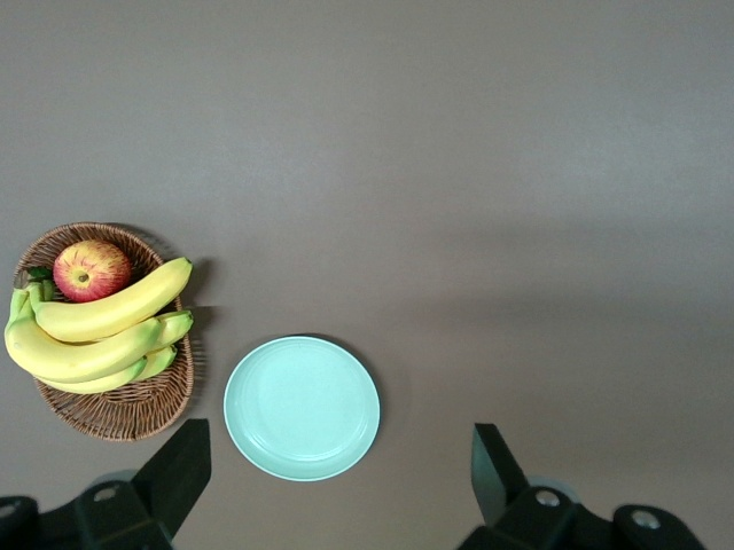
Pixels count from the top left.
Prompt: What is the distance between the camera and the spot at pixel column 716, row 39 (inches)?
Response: 19.6 in

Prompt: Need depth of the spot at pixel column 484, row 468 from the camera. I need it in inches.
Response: 5.3 in

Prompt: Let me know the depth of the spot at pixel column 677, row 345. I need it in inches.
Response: 22.2 in

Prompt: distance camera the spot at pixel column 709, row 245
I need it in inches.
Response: 21.3 in

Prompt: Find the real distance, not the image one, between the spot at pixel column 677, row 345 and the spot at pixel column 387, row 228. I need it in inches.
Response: 15.8 in

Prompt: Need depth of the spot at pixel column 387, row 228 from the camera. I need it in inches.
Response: 21.4 in

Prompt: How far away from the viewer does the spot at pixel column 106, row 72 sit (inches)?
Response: 20.3 in

